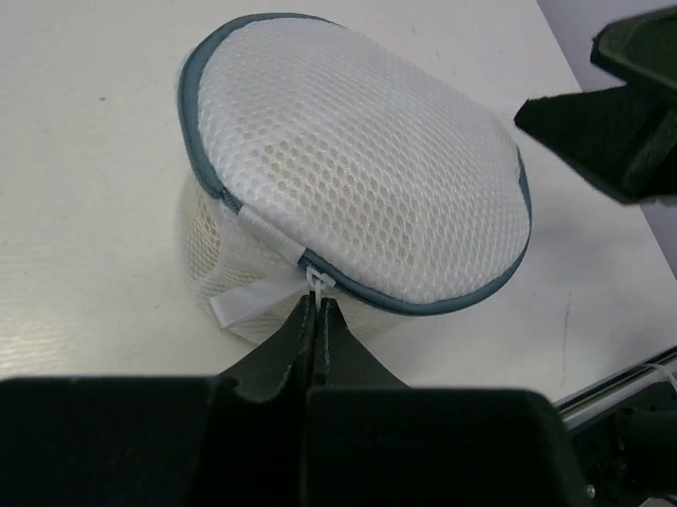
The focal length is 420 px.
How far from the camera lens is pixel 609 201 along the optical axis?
505 millimetres

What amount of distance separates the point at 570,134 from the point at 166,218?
0.24m

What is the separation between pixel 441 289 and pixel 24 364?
0.20m

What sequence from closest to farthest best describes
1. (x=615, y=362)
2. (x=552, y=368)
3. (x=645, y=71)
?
(x=645, y=71) → (x=552, y=368) → (x=615, y=362)

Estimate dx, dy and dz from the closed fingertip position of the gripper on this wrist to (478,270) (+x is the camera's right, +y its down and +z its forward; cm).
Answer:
(5.8, -1.2, 0.3)

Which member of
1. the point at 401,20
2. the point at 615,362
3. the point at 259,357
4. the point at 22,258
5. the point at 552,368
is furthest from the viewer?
the point at 401,20

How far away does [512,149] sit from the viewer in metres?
0.20

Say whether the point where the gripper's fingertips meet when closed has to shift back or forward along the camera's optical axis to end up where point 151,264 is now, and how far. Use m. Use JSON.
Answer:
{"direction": "forward", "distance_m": 0.095}

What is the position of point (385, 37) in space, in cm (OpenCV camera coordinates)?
(5.0, -22.6, 42.4)

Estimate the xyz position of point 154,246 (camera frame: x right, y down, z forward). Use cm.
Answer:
(-11.0, -0.6, 24.8)

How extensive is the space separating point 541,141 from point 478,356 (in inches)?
6.93

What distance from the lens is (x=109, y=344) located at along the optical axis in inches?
8.65

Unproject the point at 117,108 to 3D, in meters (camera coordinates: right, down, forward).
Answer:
(-0.144, -0.097, 0.269)

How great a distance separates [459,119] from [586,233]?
354 mm

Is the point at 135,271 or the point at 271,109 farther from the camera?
the point at 135,271

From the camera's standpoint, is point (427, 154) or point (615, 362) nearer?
point (427, 154)

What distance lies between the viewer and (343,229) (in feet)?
0.44

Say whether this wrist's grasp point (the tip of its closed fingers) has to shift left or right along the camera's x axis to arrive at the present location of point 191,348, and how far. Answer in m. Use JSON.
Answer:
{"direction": "left", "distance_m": 0.077}

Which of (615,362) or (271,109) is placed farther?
(615,362)

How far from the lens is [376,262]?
0.13 metres

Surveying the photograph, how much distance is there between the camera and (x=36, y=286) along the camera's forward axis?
0.21 m

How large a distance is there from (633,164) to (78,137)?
0.32 metres

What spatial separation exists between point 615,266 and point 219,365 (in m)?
0.44

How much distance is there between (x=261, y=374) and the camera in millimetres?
79

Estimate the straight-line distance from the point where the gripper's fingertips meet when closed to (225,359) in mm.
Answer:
119

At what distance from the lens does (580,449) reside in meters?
0.33

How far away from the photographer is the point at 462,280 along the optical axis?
14.8cm
